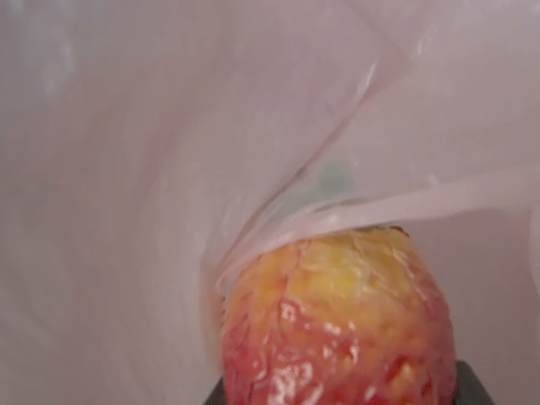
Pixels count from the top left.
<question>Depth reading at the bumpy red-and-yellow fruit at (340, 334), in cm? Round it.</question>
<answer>approximately 7 centimetres</answer>
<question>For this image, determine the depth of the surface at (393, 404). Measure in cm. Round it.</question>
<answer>approximately 7 centimetres</answer>
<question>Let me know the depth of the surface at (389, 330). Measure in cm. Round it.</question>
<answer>approximately 7 centimetres</answer>
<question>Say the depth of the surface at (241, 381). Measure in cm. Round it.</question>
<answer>approximately 8 centimetres</answer>
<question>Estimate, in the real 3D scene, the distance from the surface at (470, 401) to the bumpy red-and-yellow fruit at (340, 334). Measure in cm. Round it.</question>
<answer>approximately 3 centimetres</answer>
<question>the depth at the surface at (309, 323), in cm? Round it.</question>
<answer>approximately 7 centimetres</answer>
